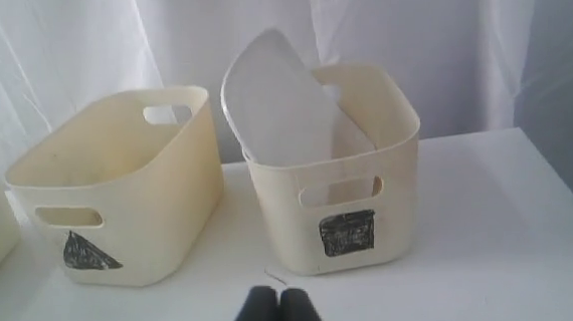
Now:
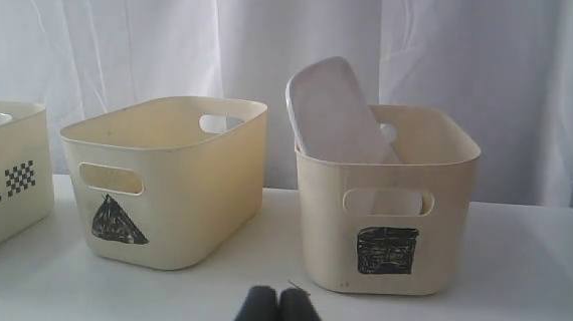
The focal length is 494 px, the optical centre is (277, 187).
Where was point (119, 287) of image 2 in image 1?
[106, 312]
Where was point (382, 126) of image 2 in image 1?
[326, 88]
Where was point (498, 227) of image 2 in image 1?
[450, 165]
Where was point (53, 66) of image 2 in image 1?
out of view
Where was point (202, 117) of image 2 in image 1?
[145, 110]
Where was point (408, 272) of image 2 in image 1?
[371, 246]
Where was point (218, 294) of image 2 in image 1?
[202, 300]
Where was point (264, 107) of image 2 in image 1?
[206, 94]
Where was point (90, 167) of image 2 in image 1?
[46, 208]
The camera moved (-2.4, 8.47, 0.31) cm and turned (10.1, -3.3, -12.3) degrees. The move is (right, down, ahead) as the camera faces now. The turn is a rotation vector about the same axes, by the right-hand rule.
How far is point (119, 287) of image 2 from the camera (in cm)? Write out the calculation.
In image 1: (106, 312)
Lens distortion: small
Corrected for the turn = (106, 312) rotated by (-10.1, 3.3, 12.3) degrees = (96, 367)
Shift in y = 367 − 287 = 80 px
Pixels from centre = 367 − 187 = 180 px
Depth = (focal length × move down − pixels from centre × move ahead) ÷ shift = (494 × 8.47 − 180 × 0.31) ÷ 80 = (4184.18 − 55.8) ÷ 80 = 4128.38 ÷ 80 = 51.6 cm
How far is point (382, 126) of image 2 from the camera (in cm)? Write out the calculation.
In image 1: (326, 88)
Lens distortion: small
Corrected for the turn = (326, 88) rotated by (-10.1, 3.3, 12.3) degrees = (364, 191)
Shift in y = 191 − 126 = 65 px
Pixels from centre = 191 − 187 = 4 px
Depth = (focal length × move down − pixels from centre × move ahead) ÷ shift = (494 × 8.47 − 4 × 0.31) ÷ 65 = (4184.18 − 1.24) ÷ 65 = 4182.94 ÷ 65 = 64.4 cm
